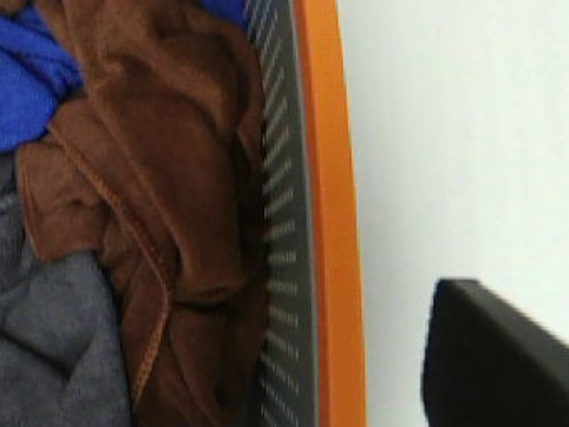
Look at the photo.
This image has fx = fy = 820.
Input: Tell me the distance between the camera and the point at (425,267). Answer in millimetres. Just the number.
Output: 417
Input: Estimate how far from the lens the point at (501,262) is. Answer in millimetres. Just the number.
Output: 421
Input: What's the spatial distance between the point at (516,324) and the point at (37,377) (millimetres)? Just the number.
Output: 249
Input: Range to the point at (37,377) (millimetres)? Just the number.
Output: 320
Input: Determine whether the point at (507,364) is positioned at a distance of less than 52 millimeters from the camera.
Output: no
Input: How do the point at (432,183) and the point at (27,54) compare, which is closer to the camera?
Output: point at (27,54)
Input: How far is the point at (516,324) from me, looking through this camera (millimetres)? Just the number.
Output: 109
